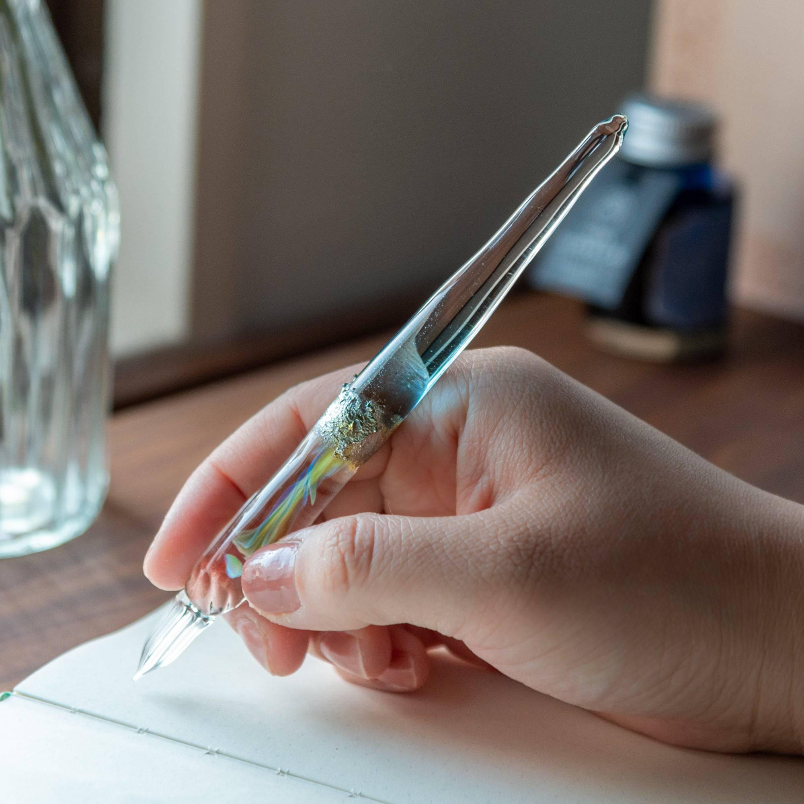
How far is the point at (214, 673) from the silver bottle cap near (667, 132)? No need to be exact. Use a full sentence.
Taking depth into account, the point at (214, 673) and the silver bottle cap near (667, 132) are 0.26 m apart.
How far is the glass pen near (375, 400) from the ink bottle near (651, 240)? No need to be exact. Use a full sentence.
Taking depth into account, the glass pen near (375, 400) and the ink bottle near (651, 240) are 0.23 m apart.
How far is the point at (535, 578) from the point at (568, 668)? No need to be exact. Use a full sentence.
Taking depth into account, the point at (535, 578) and the point at (568, 668) are 0.02 m apart.
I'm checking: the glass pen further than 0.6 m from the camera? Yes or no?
No
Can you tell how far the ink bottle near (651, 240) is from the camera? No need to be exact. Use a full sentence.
The estimated depth of the ink bottle near (651, 240) from the camera is 0.54 m.
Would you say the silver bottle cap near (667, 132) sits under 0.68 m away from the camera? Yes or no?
Yes
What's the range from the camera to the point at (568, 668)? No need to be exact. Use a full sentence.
From the lens, the point at (568, 668) is about 0.32 m away.
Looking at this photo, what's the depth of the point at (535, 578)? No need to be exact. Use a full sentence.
The camera depth at the point at (535, 578) is 0.31 m.
